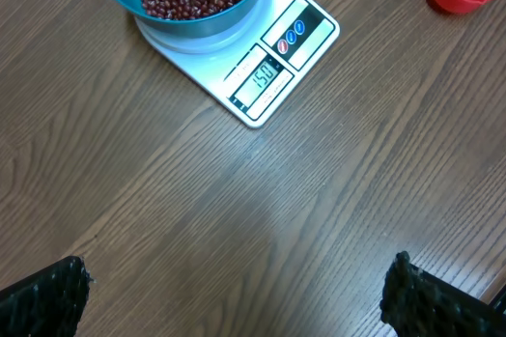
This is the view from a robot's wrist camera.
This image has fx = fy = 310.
Query: The blue bowl at <204, 27> closer than 12cm to the fingertips?
Result: No
Query: The white scale at <249, 63> closer than 70cm to the fingertips?
Result: Yes
